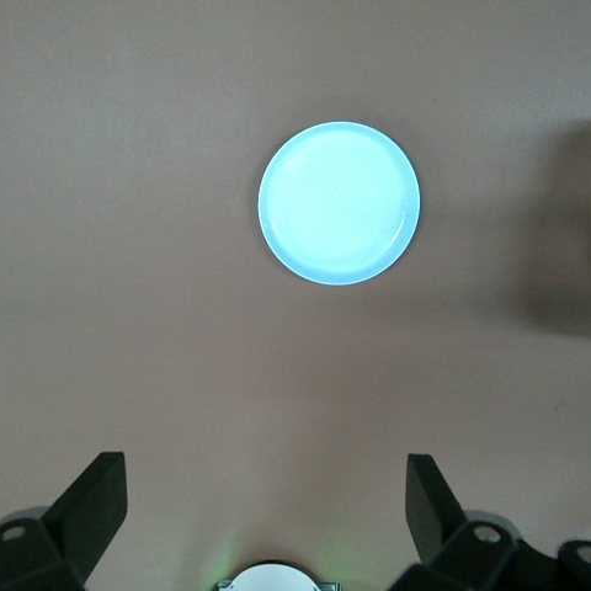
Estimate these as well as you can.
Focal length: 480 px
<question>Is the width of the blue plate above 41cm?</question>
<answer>no</answer>
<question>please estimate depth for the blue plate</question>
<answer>55.6cm, roughly.</answer>
